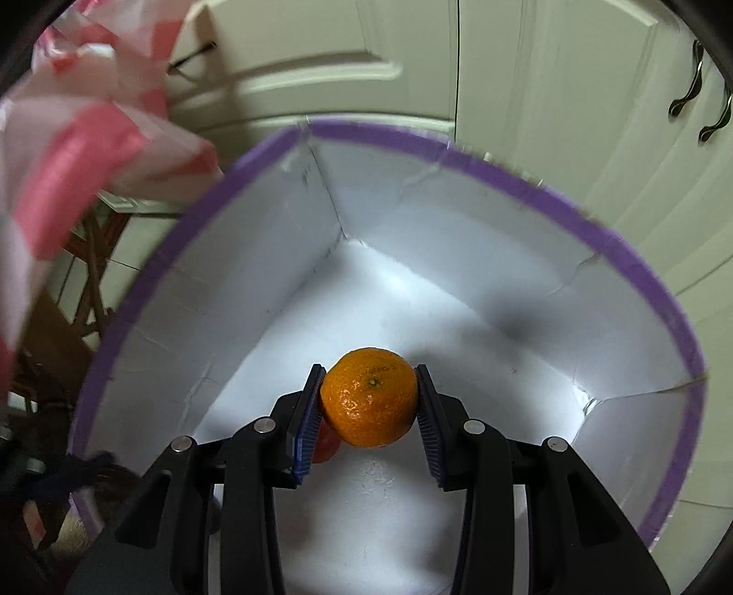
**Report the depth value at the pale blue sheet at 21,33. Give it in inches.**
I don't see a pale blue sheet.

